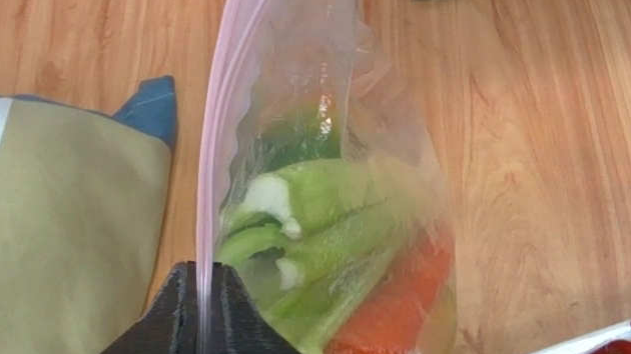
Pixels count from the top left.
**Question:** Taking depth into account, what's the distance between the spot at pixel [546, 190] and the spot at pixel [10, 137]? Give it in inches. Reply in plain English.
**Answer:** Roughly 13.8 inches in a straight line.

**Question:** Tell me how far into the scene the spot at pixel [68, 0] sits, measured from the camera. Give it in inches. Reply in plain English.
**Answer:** That's 24.9 inches.

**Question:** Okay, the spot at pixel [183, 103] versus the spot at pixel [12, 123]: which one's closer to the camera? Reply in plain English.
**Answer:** It's the spot at pixel [12, 123].

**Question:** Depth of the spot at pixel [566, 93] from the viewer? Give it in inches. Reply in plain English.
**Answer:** Roughly 18.3 inches from the viewpoint.

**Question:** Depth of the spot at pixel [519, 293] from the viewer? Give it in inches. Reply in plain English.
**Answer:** Around 16.5 inches.

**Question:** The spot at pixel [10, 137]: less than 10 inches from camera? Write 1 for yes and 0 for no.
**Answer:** 0

